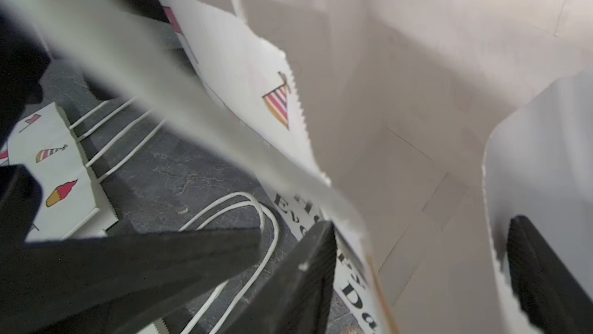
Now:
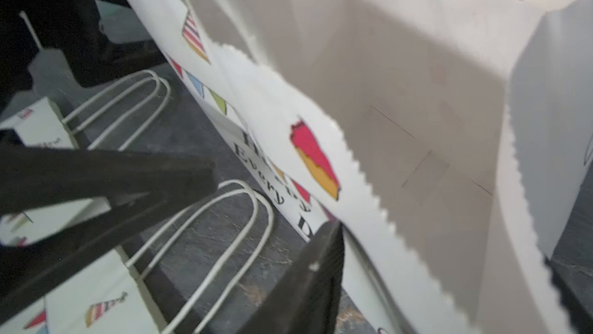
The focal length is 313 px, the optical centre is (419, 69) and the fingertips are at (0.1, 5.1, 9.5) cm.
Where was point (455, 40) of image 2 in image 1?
[482, 69]
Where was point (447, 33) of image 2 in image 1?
[473, 62]
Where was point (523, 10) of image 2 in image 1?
[557, 45]
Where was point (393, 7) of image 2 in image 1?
[417, 33]
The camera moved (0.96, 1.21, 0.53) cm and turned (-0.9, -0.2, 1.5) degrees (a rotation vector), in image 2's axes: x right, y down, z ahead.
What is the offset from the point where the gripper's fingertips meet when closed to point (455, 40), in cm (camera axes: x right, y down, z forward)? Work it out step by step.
Match in image 1: (482, 69)
Lens distortion: small, but non-square pixels can throw off triangulation
Estimated depth ≈ 21.3 cm
Right of the camera ≈ 2.4 cm
Down from the camera ≈ -1.8 cm
From the fingertips = (right, down, depth) - fingertips = (2.4, -1.8, 21.3) - (0.1, 5.1, 9.5) = (2.3, -6.9, 11.8) cm
Between the fingers? no
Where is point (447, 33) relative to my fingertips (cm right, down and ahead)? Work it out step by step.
Match in image 1: (473, 62)
Lens distortion: small, but non-square pixels can throw off triangulation
Estimated depth ≈ 21.4 cm
Right of the camera ≈ 1.9 cm
Down from the camera ≈ -2.2 cm
From the fingertips = (right, down, depth) - fingertips = (1.9, -2.2, 21.4) - (0.1, 5.1, 9.5) = (1.8, -7.3, 11.9) cm
Between the fingers? no
